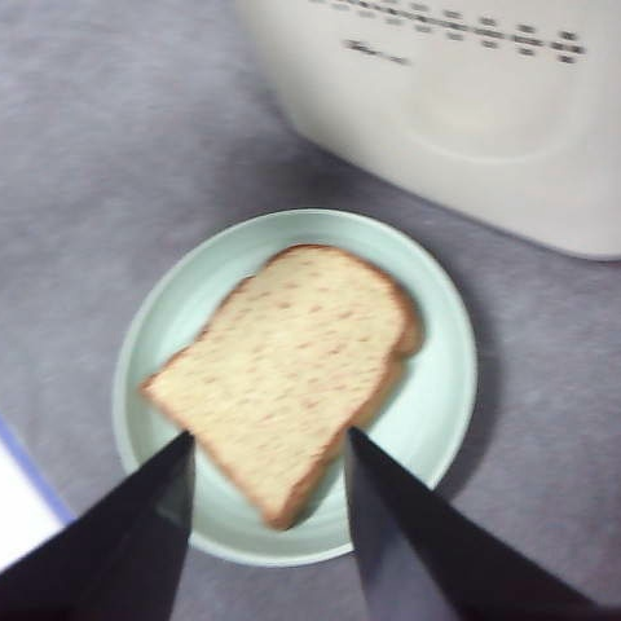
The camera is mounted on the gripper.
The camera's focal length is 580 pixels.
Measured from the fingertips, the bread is 189 mm away.
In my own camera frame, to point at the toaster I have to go up.
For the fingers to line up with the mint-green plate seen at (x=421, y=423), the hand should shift 78 mm to the right.
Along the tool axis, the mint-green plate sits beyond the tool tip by 152 mm.
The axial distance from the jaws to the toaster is 136 mm.
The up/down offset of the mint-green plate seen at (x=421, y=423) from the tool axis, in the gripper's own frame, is 90 mm down.
